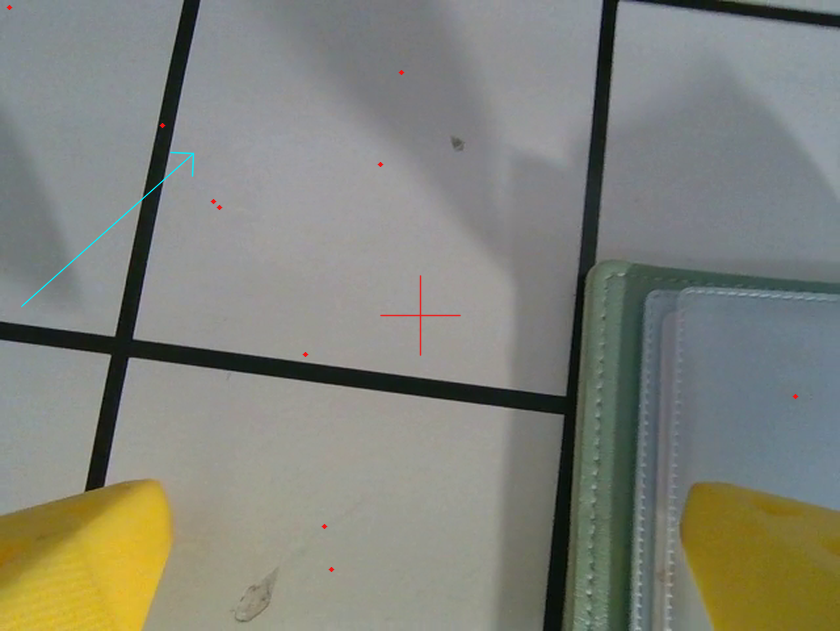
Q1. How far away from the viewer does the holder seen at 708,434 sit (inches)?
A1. 4.4

